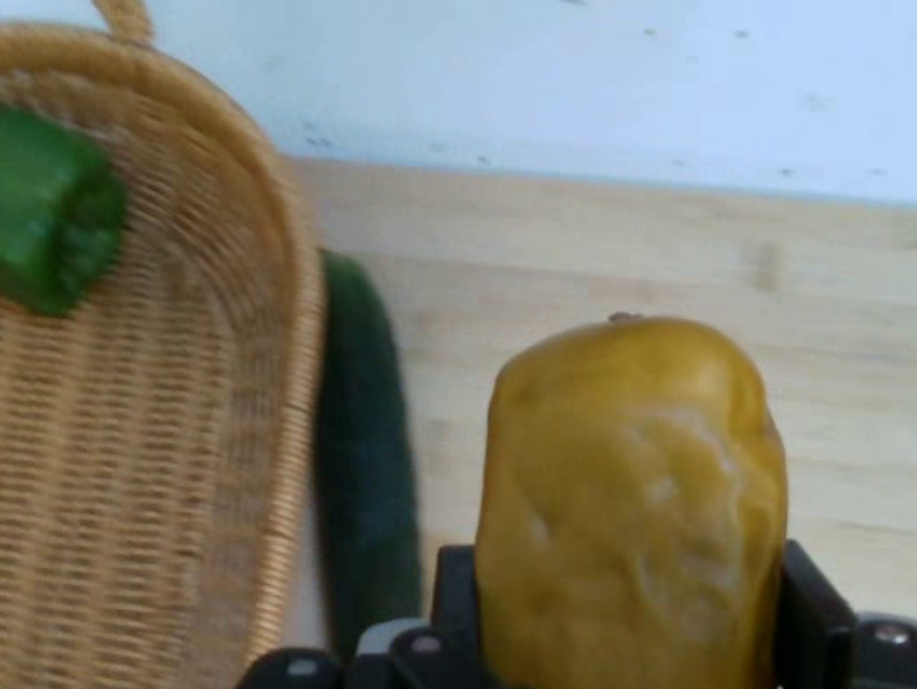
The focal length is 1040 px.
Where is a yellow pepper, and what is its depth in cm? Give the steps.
Pixel: (630, 528)
Edges: (476, 540), (784, 540)
Size in pixels = 784 - 476 = 308 px
Actual size ≈ 4.7 cm
Distance from the camera = focal length * actual size / size in pixels = 1040 * 4.7 / 308 = 15.9 cm
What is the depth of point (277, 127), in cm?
48.8
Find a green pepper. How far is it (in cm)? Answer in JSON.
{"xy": [12, 206], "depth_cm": 39.3}
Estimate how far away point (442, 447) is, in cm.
42.5
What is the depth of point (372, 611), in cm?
40.0
